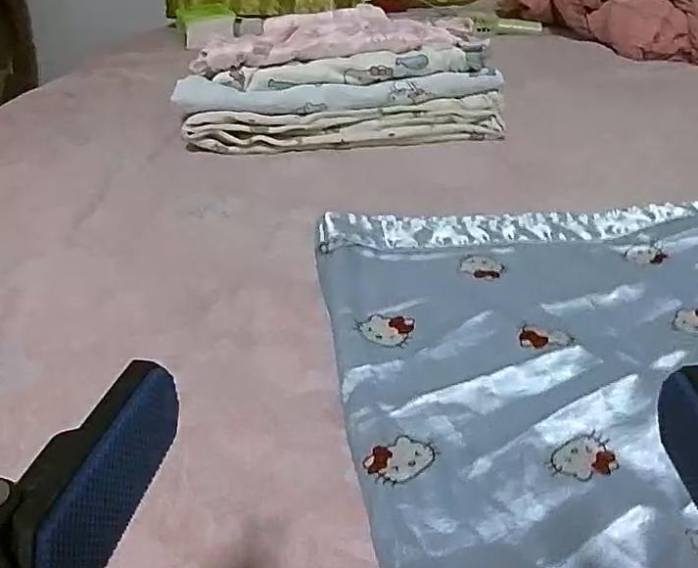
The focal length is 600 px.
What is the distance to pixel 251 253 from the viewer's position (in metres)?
0.406

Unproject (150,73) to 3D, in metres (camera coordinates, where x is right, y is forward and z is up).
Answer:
(-0.320, 0.871, 0.318)

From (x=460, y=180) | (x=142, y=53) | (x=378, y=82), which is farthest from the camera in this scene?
(x=142, y=53)

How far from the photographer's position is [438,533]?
0.201 meters

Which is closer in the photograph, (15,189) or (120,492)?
(120,492)

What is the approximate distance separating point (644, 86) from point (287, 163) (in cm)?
53.4

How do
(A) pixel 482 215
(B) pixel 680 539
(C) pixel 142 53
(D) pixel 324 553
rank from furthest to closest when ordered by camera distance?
(C) pixel 142 53 → (A) pixel 482 215 → (D) pixel 324 553 → (B) pixel 680 539

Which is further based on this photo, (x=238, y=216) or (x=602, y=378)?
(x=238, y=216)

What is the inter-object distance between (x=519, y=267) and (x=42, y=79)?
153.7 centimetres

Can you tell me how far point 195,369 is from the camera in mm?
303

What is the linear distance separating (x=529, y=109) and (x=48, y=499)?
0.675 metres

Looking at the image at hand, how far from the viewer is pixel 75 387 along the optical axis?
0.290m

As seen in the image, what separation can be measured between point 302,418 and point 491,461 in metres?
0.090

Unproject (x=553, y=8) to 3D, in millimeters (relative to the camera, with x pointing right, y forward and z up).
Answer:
(387, 1015, 521)

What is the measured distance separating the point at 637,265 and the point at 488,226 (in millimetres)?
109

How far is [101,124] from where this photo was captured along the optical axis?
26.08 inches

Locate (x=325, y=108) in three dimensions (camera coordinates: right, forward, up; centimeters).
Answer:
(-2.4, 56.8, 17.0)

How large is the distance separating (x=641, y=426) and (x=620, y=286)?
11.9 centimetres

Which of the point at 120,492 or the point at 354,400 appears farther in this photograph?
the point at 354,400

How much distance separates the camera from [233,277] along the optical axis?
0.380 meters

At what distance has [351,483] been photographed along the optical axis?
0.786 feet

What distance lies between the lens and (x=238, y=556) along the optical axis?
0.209 meters

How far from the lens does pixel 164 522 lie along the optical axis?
0.724 feet
